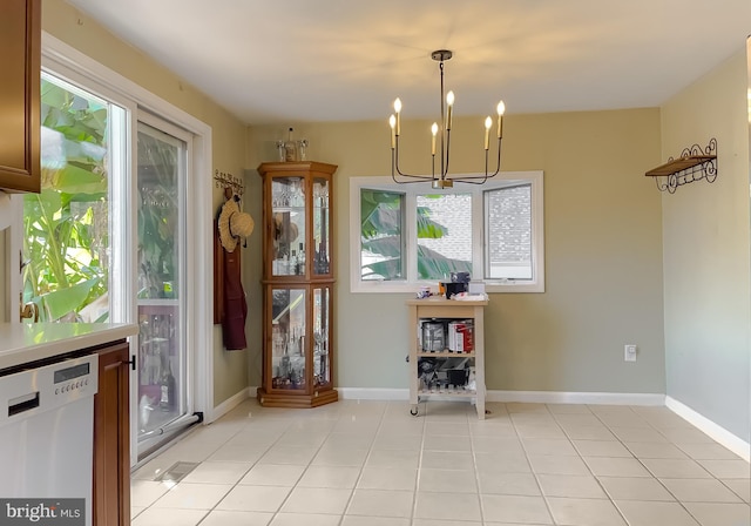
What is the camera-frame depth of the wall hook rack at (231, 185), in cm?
399.1
